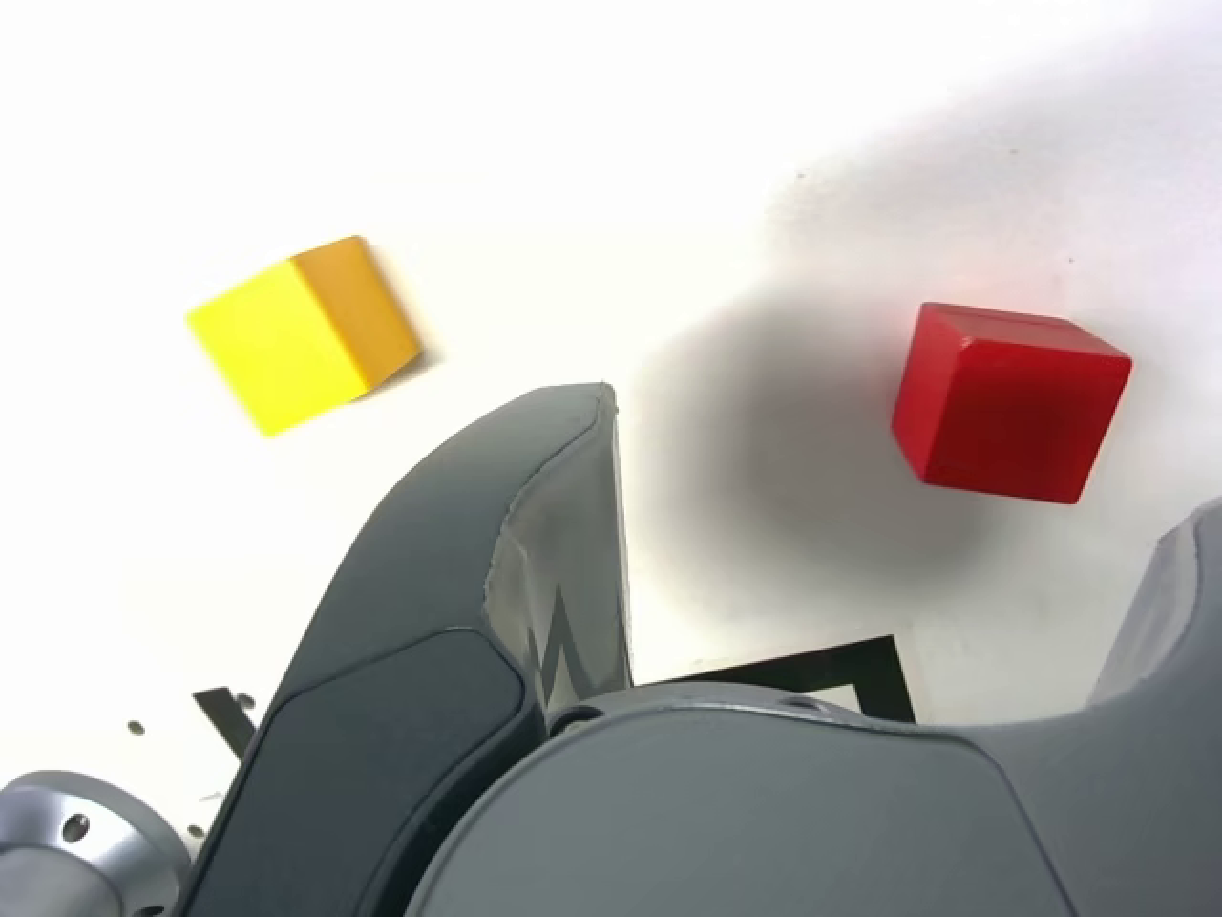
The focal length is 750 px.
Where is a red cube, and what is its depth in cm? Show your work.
Position in the image: (1007, 392)
Edges: (903, 385), (1110, 420)
Span in pixels = √((1110 - 903)² + (420 - 385)²) = 210 px
Real span ≈ 5.2 cm
Depth = focal length · real span / span in pixels = 750 · 5.2 / 210 = 18.6 cm
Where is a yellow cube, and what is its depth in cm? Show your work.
Position in the image: (312, 333)
Edges: (226, 379), (391, 290)
Span in pixels = √((391 - 226)² + (379 - 290)²) = 187 px
Real span ≈ 5.4 cm
Depth = focal length · real span / span in pixels = 750 · 5.4 / 187 = 21.7 cm
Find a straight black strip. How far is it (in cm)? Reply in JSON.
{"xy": [218, 702], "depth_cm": 32.2}
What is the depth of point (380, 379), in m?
0.21
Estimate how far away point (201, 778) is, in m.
0.35
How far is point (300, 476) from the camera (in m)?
0.27
